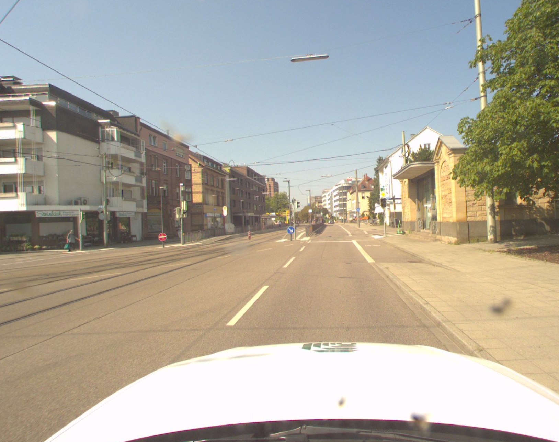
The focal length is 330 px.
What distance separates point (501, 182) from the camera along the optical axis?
29.6ft

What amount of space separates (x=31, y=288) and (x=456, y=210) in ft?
52.1

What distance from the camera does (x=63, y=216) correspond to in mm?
30902

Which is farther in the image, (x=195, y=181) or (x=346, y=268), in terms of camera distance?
(x=195, y=181)

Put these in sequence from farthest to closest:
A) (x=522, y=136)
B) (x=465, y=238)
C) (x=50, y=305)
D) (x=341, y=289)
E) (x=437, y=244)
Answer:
(x=437, y=244), (x=465, y=238), (x=522, y=136), (x=50, y=305), (x=341, y=289)

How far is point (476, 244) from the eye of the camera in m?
14.1

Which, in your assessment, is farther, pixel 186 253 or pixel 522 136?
pixel 186 253

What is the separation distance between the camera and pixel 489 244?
44.6ft

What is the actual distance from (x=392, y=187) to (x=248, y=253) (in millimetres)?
34514

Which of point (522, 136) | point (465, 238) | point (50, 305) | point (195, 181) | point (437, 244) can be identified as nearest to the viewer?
point (50, 305)

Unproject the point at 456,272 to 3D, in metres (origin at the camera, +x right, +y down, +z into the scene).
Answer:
(4.76, 1.37, 8.33)

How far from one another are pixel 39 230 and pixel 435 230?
32.1 meters

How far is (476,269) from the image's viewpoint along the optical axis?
27.8 ft

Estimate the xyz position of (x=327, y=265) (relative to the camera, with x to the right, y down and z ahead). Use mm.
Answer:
(1703, 1522, 11333)

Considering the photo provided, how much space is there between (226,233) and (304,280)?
35020 mm

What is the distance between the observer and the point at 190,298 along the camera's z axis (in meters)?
7.43

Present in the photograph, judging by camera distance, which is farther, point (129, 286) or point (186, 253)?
point (186, 253)

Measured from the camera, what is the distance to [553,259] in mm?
8716

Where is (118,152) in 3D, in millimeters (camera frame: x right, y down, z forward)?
(-15870, -6829, 36156)

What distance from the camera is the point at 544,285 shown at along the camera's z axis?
594 centimetres

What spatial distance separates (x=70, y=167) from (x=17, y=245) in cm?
762

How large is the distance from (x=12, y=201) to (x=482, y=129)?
3374 centimetres

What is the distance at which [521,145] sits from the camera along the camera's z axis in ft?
25.9
